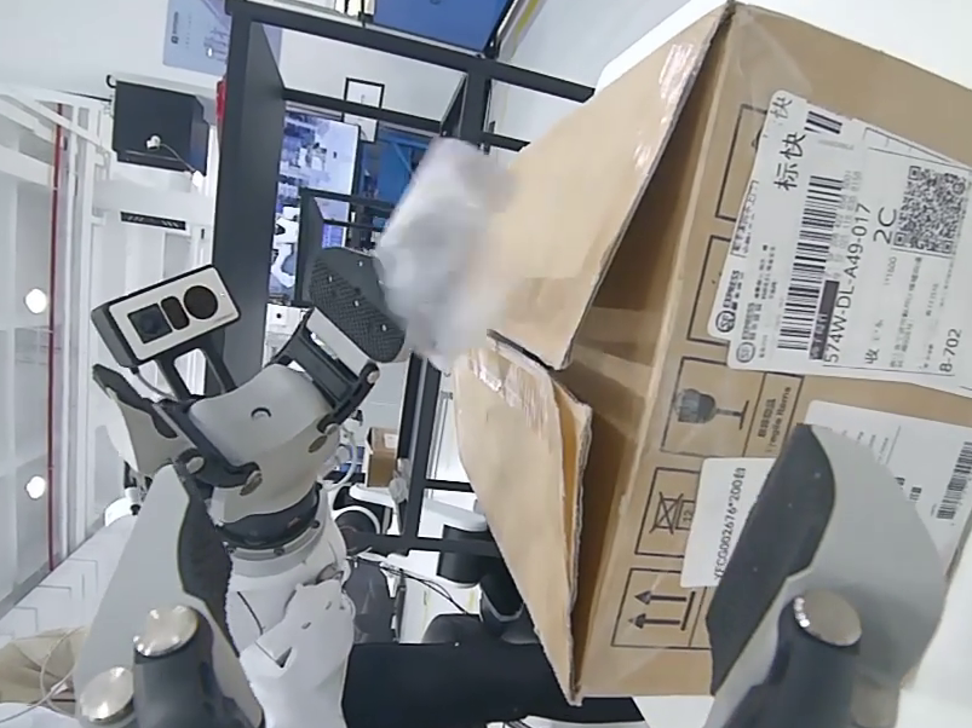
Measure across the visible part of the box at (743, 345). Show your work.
Actual size ~ 23.6 cm
Edge pixels: (625, 694), (847, 39)
Apparent size = sqrt((847 - 625)**2 + (694 - 39)**2) = 692 px
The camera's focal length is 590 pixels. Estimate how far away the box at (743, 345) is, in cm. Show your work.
Distance = focal length * actual size / apparent size = 590 * 23.6 / 692 = 20.1 cm
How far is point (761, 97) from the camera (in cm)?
17.6
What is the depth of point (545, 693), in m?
1.041
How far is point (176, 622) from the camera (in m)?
0.077
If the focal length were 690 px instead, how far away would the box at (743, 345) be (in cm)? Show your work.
Distance = focal length * actual size / apparent size = 690 * 23.6 / 692 = 23.5 cm
